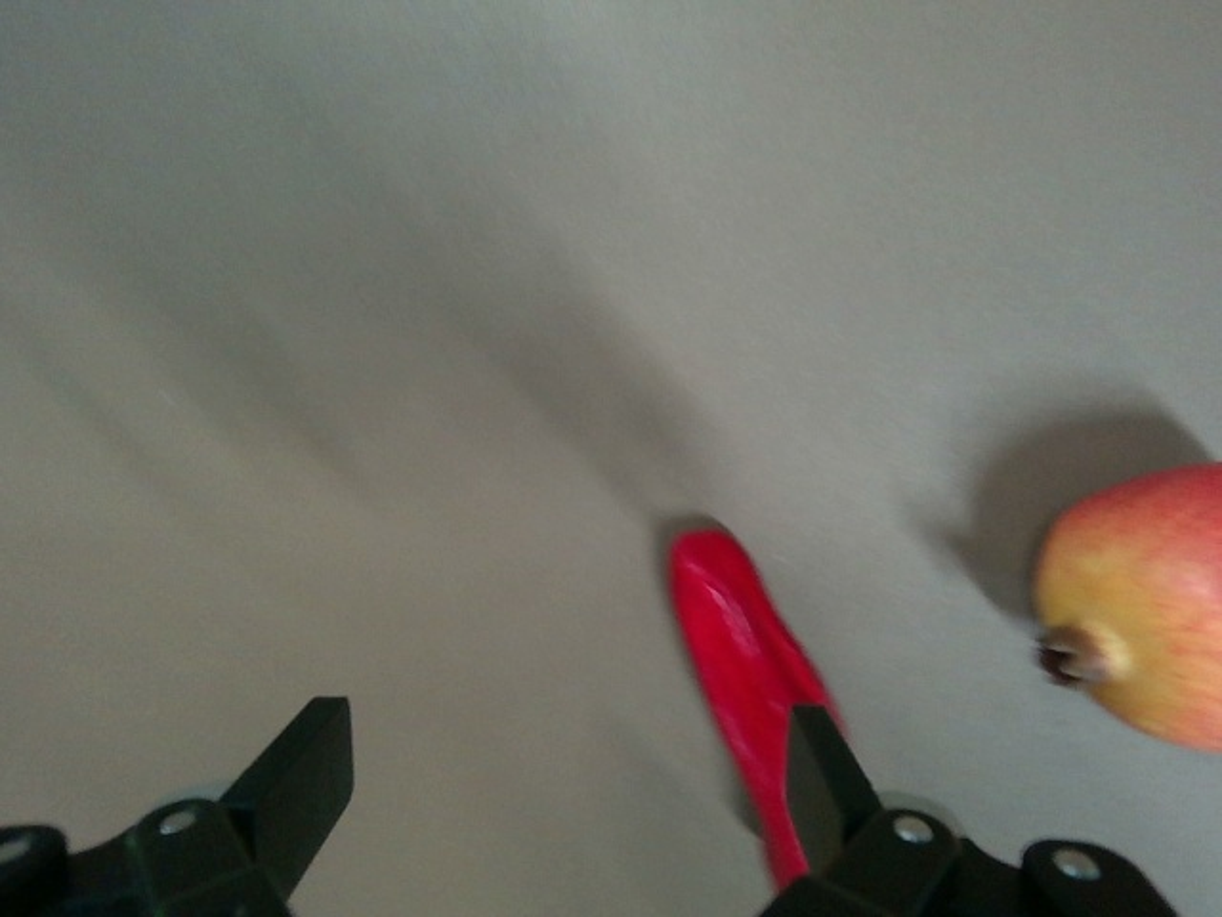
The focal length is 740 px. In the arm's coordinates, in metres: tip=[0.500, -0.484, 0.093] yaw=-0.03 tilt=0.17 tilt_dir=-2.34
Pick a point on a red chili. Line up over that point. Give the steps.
Red chili: at (753, 667)
Spot straight below the gripper: (620, 580)
Offset right in the image ≈ 0.047 m
Offset up in the image ≈ -0.024 m
Image right, in the arm's axes = (cos(yaw), sin(yaw)) = (cos(-0.03), sin(-0.03)) = (1.000, -0.030)
Image up, in the arm's axes = (-sin(yaw), cos(yaw)) = (0.030, 1.000)
Move = offset right * image right + offset up * image up = 0.047 * (1.000, -0.030) + (-0.024) * (0.030, 1.000) = (0.046, -0.025) m
Target = tip + move = (0.500, -0.484) + (0.046, -0.025) = (0.546, -0.509) m
Distance to move = sqrt(0.046^2 + (-0.025)^2) = 0.052 m
Lined up already (within 0.02 m)? 0.052 >= 0.02, so no
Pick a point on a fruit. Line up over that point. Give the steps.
Fruit: at (1131, 558)
Spot straight below the gripper: (620, 580)
Offset right in the image ≈ 0.141 m
Offset up in the image ≈ 0.028 m
Image right, in the arm's axes = (cos(yaw), sin(yaw)) = (cos(-0.03), sin(-0.03)) = (1.000, -0.030)
Image up, in the arm's axes = (-sin(yaw), cos(yaw)) = (0.030, 1.000)
Move = offset right * image right + offset up * image up = 0.141 * (1.000, -0.030) + 0.028 * (0.030, 1.000) = (0.142, 0.024) m
Target = tip + move = (0.500, -0.484) + (0.142, 0.024) = (0.642, -0.460) m
Distance to move = sqrt(0.142^2 + 0.024^2) = 0.144 m
Lined up already (within 0.02 m)? 0.144 >= 0.02, so no
